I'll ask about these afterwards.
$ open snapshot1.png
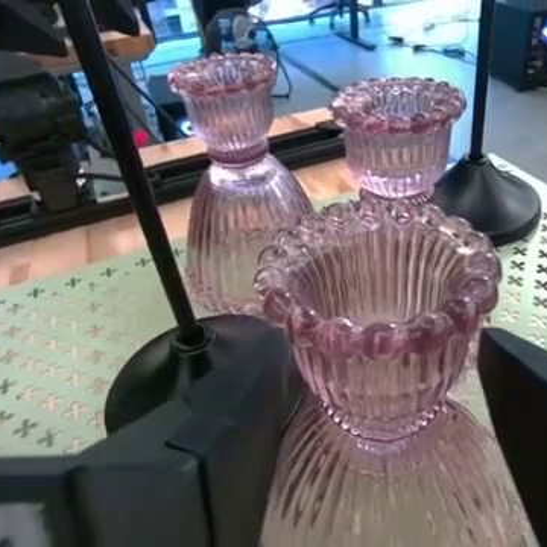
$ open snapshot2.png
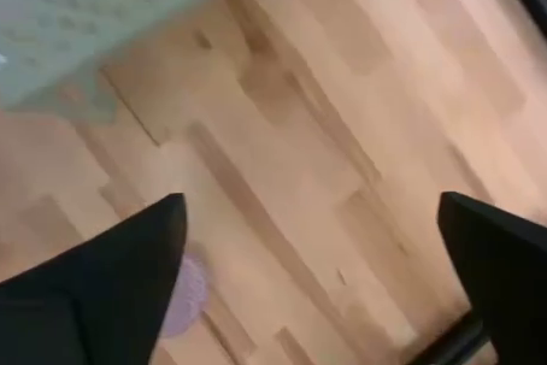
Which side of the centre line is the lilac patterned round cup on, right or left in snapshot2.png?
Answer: left
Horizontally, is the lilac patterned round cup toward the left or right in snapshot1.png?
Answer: right
